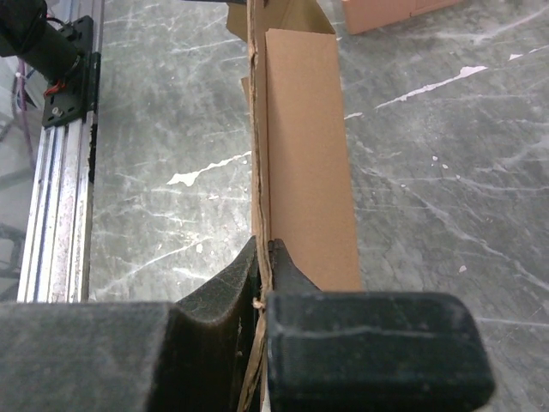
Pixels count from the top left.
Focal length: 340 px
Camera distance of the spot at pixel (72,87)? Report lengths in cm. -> ~47.0 centimetres.
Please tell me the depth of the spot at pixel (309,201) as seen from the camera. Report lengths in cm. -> ~16.7 centimetres.
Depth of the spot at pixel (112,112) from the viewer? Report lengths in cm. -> ~44.0 centimetres.
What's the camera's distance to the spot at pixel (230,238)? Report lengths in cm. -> ~31.7 centimetres.
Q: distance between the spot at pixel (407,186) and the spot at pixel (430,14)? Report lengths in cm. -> ~18.9 centimetres.
